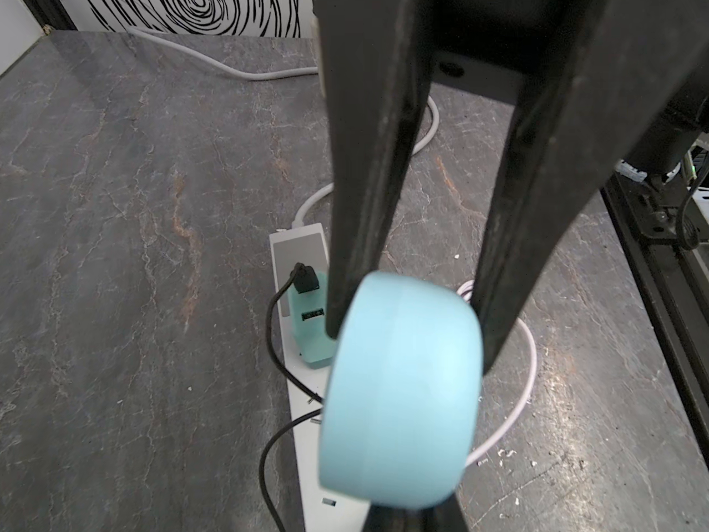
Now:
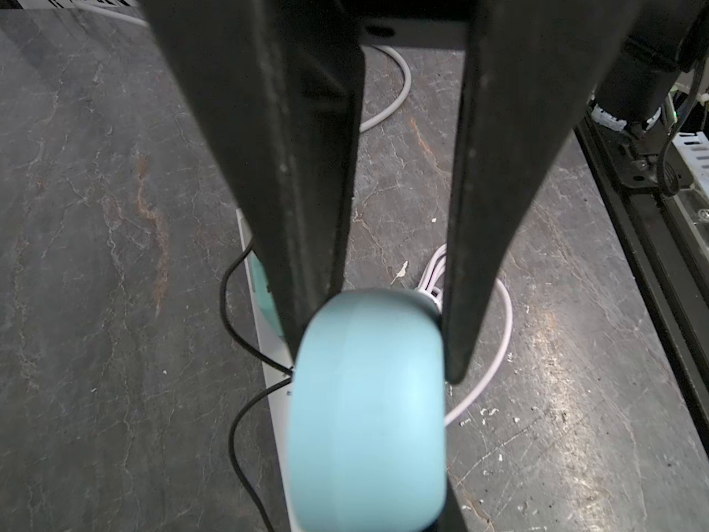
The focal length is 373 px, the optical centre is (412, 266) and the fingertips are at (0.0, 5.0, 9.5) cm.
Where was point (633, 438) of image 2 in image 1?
[651, 491]
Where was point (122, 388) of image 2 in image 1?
[147, 402]
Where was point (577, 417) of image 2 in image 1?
[595, 466]
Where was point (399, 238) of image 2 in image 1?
[422, 272]
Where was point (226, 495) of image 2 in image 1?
[243, 519]
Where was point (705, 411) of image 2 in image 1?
out of view
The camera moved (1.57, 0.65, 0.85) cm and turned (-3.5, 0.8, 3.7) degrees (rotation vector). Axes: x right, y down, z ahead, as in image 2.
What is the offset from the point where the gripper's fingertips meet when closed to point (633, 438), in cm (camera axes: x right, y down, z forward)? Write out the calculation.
Same point in image 1: (651, 491)
Lens distortion: small
With the camera's turn undone = (651, 491) rotated by (3.5, -0.8, -3.7) degrees = (649, 444)
Parallax in x = 649 - 633 = 16 px
Pixels from centre = 649 - 412 = 237 px
Depth = (focal length * move right - pixels from centre * move ahead) / parallax = (373 * 1.57 - 237 * 0.85) / 16 = (585.61 - 201.45) / 16 = 384.16 / 16 = 24.0 cm
Right of the camera ≈ 14.2 cm
Down from the camera ≈ 10.4 cm
Offset = (right, down, depth) - fingertips = (14.2, 10.4, 24.0) - (0.0, 5.0, 9.5) = (14.2, 5.4, 14.5) cm
Would closing now pinch that exact spot? no
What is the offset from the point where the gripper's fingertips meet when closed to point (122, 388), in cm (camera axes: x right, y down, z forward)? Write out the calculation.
Same point in image 1: (147, 402)
Lens distortion: small
With the camera's turn undone = (147, 402) rotated by (3.5, -0.8, -3.7) degrees = (153, 395)
Parallax in x = 153 - 122 = 31 px
Pixels from centre = 153 - 412 = -259 px
Depth = (focal length * move right - pixels from centre * move ahead) / parallax = (373 * 1.57 - (-259) * 0.85) / 31 = (585.61 - (-220.15)) / 31 = 805.76 / 31 = 26.0 cm
Right of the camera ≈ -20.2 cm
Down from the camera ≈ 7.9 cm
Offset = (right, down, depth) - fingertips = (-20.2, 7.9, 26.0) - (0.0, 5.0, 9.5) = (-20.2, 2.9, 16.5) cm
Would closing now pinch that exact spot? no
